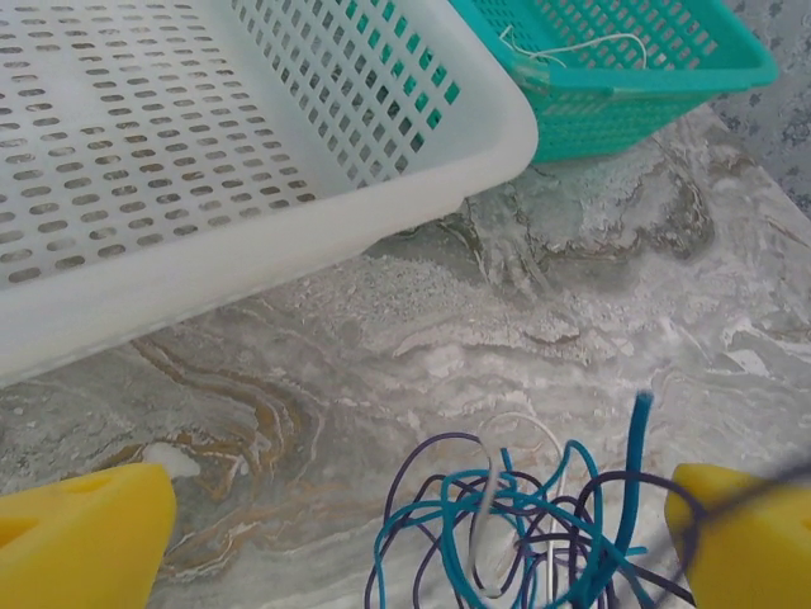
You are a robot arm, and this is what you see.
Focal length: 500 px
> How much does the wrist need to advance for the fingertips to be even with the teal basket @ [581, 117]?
about 9.3 in
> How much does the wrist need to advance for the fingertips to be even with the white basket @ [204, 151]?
about 7.5 in
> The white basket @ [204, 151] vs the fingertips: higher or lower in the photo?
higher
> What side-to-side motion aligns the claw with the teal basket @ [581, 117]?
3.7 in right
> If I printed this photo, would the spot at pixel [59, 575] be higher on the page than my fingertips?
no
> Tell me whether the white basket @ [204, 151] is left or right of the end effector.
left
